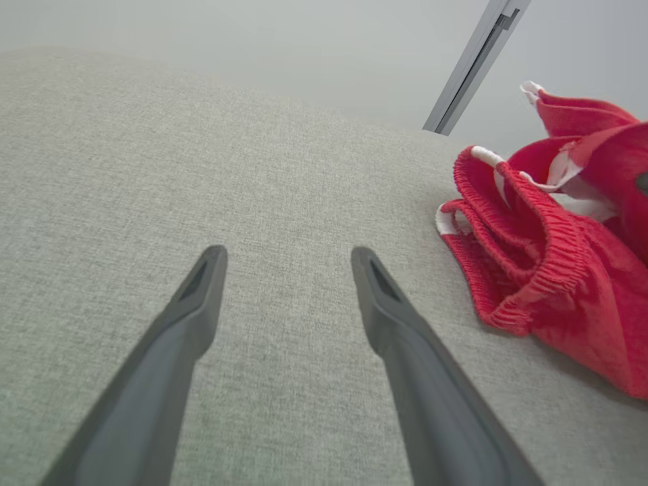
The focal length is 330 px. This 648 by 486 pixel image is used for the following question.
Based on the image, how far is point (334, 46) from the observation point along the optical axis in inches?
23.72

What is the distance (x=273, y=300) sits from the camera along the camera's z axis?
165 mm

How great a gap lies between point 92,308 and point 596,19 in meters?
0.84

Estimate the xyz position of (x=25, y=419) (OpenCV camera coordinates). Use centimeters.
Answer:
(-10.4, 6.2, 10.7)

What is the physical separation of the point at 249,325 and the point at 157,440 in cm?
9.4

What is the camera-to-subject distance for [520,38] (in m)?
0.60

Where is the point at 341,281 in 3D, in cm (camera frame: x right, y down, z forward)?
(0.9, 2.1, 18.4)

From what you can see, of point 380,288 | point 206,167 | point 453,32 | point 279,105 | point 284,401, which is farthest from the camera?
point 453,32

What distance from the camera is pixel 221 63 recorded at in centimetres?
62.1

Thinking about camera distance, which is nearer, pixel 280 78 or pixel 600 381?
pixel 600 381

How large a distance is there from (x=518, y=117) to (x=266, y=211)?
2.311 feet

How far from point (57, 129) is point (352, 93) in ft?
1.83

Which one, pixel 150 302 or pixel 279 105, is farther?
pixel 279 105

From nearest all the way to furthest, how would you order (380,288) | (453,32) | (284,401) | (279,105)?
(380,288) < (284,401) < (279,105) < (453,32)

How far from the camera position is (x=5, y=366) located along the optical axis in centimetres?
11.4

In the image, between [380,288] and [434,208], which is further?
[434,208]

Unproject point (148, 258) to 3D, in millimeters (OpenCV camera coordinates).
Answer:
(-88, 8, 161)

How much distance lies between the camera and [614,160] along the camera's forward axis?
0.535 ft

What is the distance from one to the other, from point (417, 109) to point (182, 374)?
722mm

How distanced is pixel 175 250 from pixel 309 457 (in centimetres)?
11.4

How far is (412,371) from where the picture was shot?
6.9cm

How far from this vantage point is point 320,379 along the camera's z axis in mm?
146

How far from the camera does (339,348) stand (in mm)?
158
